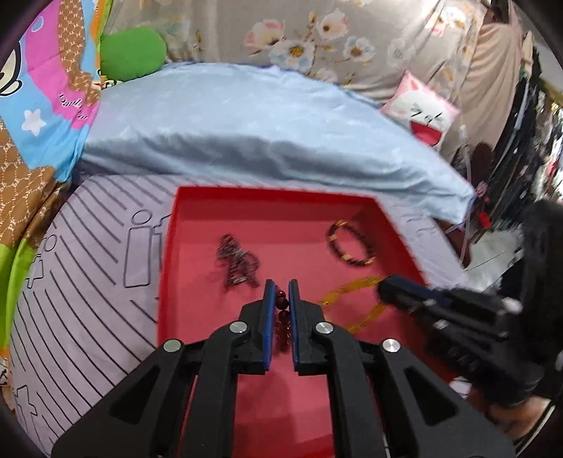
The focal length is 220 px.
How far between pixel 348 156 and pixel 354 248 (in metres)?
0.220

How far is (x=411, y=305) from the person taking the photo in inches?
4.80

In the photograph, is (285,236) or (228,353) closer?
(228,353)

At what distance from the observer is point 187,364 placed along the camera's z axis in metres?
0.061

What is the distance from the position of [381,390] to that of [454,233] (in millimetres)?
1138

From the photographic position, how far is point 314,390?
0.141 m

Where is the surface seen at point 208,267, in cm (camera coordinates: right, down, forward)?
(-7.0, 3.7, 19.6)

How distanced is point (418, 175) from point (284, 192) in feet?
1.443

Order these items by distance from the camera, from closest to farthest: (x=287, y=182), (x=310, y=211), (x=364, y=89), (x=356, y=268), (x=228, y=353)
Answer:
(x=228, y=353), (x=356, y=268), (x=310, y=211), (x=287, y=182), (x=364, y=89)

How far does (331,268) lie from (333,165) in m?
0.233

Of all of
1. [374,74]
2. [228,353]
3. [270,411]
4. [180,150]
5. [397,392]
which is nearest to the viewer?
[397,392]

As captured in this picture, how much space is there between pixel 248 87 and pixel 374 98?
78.3 cm

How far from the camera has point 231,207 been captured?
0.750 ft

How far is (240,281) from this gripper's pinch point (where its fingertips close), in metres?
0.074

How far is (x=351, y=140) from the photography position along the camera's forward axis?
0.446 metres

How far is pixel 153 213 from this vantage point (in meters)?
0.226

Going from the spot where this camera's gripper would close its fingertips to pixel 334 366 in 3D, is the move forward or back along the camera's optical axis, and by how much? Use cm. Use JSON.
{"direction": "back", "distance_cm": 7.2}

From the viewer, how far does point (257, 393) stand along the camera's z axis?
131 mm

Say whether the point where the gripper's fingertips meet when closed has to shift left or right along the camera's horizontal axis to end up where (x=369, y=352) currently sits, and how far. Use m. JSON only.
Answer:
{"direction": "right", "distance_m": 0.034}

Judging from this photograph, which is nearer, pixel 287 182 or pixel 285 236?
pixel 285 236

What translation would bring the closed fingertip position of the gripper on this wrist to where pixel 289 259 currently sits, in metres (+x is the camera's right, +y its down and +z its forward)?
(0.008, -0.003, 0.096)

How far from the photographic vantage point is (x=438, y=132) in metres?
0.797

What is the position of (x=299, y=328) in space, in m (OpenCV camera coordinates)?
(0.008, 0.040, 0.082)

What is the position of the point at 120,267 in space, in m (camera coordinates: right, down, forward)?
(-0.161, 0.039, 0.170)

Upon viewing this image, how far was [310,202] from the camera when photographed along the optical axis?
0.249 m

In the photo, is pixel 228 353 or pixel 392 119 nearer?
pixel 228 353

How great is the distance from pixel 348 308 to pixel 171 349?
0.180m
